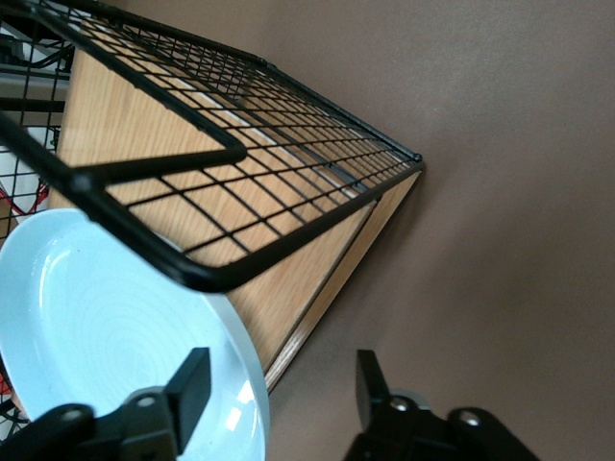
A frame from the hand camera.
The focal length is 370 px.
Euclidean distance, fingertips → the plate @ (97, 328)? [mm]
122
